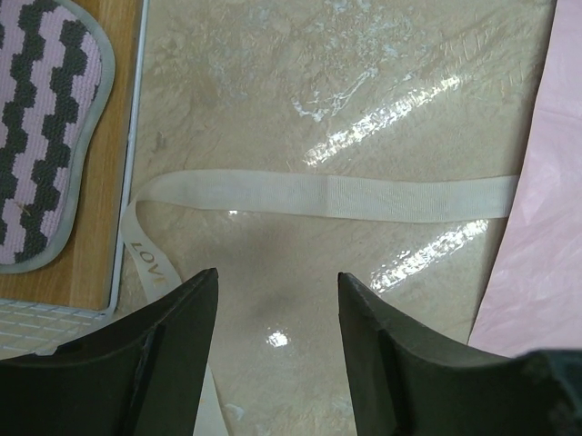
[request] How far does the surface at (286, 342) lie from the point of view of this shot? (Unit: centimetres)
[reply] 22.4 cm.
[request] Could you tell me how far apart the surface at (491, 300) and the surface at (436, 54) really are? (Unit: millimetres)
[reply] 156 mm.
